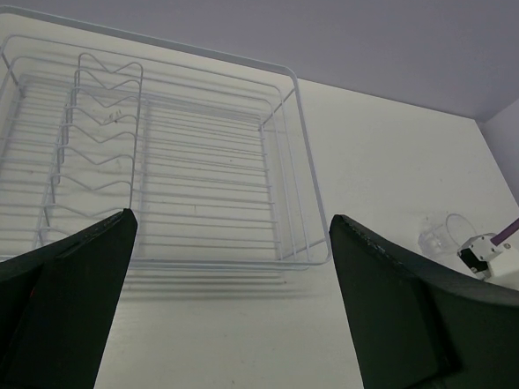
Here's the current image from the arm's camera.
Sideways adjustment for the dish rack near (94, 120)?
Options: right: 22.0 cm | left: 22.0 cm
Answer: left: 22.0 cm
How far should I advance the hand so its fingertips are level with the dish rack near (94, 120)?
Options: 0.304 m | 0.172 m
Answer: 0.304 m
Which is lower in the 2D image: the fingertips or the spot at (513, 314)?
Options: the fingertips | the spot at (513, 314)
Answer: the spot at (513, 314)
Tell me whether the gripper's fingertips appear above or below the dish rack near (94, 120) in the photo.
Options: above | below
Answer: below
